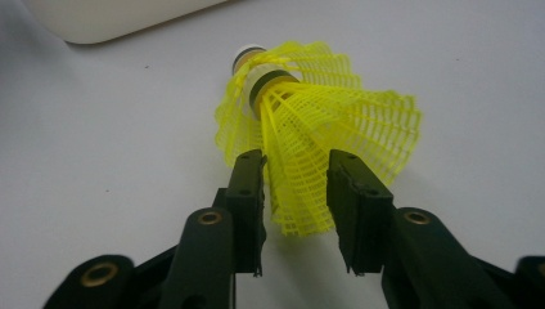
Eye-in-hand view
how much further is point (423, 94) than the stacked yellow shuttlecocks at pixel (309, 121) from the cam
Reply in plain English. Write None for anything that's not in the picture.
Looks like 0.072 meters.

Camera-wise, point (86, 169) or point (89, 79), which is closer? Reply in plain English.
point (86, 169)

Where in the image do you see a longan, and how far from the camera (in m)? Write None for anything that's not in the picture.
None

